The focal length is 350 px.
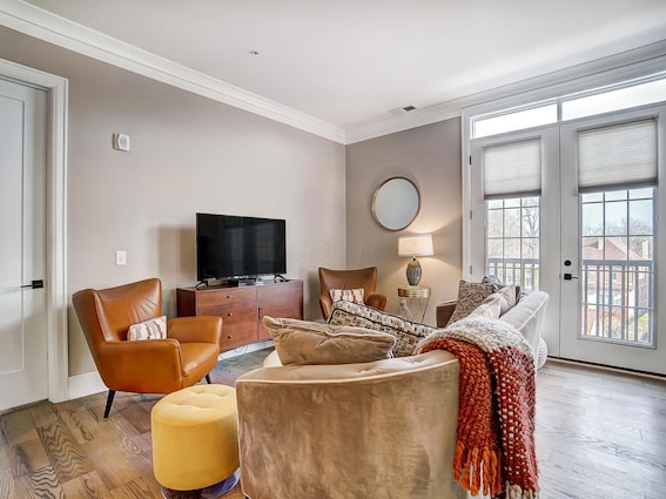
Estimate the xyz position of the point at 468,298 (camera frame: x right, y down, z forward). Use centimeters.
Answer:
(108, 39, 277)

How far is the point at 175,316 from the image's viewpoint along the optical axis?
3295 millimetres

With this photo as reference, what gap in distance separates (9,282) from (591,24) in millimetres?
4682

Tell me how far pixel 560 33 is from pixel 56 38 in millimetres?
3851

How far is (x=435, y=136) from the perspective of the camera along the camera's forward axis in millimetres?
4199

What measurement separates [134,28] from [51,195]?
141 centimetres

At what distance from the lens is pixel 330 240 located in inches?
191

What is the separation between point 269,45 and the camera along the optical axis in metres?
2.90

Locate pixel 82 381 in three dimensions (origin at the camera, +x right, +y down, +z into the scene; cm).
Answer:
(-195, 103, 278)

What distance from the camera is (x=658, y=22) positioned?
2.60 m

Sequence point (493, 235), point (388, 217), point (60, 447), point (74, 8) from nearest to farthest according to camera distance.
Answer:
point (60, 447), point (74, 8), point (493, 235), point (388, 217)

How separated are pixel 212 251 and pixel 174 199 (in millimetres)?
605

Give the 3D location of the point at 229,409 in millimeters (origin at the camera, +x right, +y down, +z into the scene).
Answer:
(-493, 764, 1682)

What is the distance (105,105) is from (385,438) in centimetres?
324

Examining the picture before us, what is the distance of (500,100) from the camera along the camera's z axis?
367 cm

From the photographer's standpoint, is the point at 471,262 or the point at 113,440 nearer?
the point at 113,440

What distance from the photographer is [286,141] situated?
431 cm

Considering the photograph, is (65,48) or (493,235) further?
(493,235)

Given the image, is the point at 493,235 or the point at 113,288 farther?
the point at 493,235

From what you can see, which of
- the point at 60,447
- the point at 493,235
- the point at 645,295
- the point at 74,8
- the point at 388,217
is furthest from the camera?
the point at 388,217

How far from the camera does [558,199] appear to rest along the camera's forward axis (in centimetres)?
335

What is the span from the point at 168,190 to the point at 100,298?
1.18m

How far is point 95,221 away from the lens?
284 centimetres
